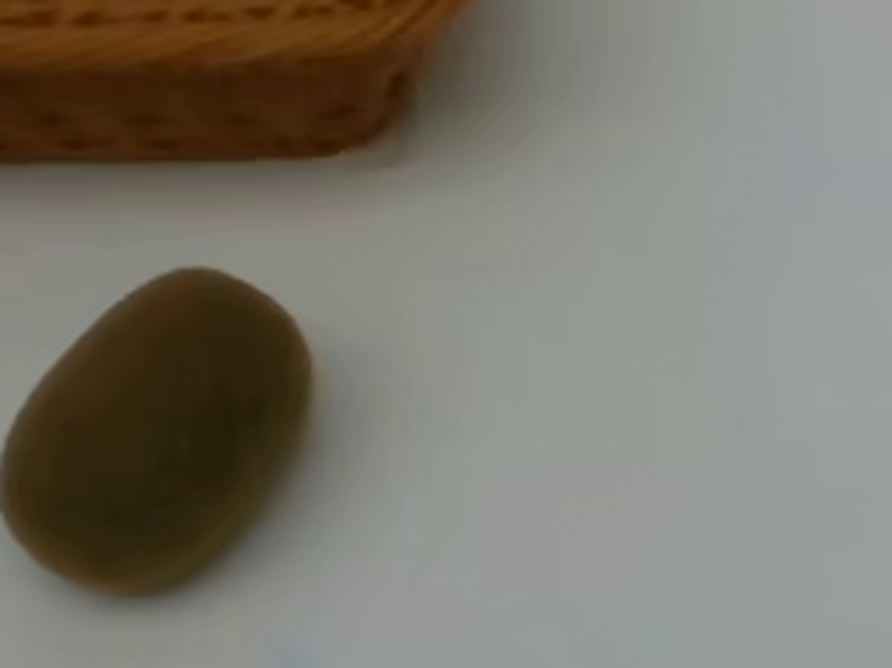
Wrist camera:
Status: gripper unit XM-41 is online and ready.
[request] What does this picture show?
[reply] A brown, oval, kiwi-like object lies on a plain pale surface near the corner of a brown woven basket.
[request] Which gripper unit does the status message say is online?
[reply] The gripper unit that is online is XM-41.
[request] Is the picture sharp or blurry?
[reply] Blurry and rather dim
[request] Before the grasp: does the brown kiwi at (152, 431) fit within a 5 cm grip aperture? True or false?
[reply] false
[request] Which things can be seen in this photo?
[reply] Brown oval object, woven basket, pale surface
